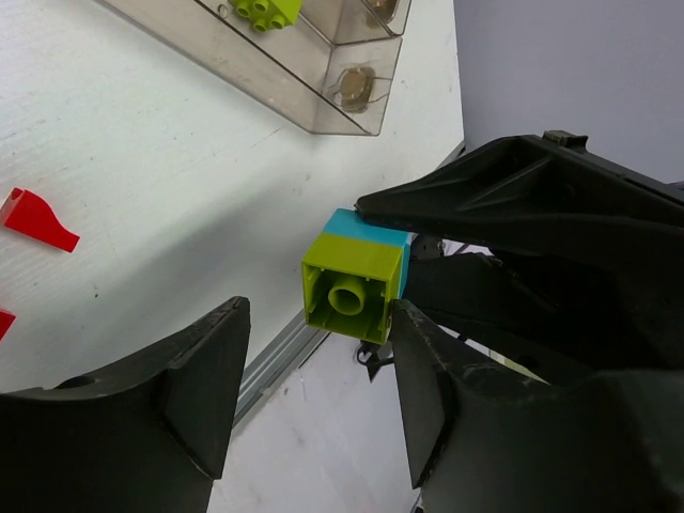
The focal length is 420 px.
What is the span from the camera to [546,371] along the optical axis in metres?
0.17

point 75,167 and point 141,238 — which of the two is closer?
point 75,167

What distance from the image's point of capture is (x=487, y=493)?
63 mm

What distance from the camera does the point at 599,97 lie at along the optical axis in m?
0.54

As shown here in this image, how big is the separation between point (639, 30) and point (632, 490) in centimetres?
62.3

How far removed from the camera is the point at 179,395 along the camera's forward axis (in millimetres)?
85

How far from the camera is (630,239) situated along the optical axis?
5.10 inches

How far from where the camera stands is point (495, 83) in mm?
601

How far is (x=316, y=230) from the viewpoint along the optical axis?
0.39m

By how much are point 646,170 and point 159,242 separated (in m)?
0.62

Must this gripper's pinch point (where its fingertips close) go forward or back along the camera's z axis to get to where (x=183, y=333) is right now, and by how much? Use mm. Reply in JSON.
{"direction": "back", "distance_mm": 43}

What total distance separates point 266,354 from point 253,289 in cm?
6.4

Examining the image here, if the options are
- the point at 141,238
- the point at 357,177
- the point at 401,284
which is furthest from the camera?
the point at 357,177

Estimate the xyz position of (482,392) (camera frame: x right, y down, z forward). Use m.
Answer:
(0.023, 0.021, 0.066)

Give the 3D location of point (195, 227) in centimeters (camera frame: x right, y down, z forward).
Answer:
(-9.5, -2.3, 28.5)

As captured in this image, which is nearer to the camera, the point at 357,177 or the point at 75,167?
the point at 75,167

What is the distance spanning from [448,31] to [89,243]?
0.49 meters

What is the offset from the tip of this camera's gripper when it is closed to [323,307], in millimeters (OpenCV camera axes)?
(1, 1, 13)

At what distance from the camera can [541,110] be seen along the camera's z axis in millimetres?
589

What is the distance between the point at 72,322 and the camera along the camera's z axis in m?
0.23

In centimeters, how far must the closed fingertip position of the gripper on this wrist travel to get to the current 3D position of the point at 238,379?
3.6

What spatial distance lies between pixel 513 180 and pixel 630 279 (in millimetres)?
55

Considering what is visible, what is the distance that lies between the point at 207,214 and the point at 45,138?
0.11 meters

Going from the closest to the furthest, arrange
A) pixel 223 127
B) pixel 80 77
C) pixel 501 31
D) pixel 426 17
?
pixel 80 77
pixel 223 127
pixel 426 17
pixel 501 31

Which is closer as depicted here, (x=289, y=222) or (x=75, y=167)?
(x=75, y=167)

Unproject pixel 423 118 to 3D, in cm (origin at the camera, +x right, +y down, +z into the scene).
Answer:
(11.0, -17.4, 51.2)

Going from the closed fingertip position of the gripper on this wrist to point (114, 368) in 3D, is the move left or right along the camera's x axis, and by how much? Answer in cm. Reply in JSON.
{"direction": "left", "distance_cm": 3.9}
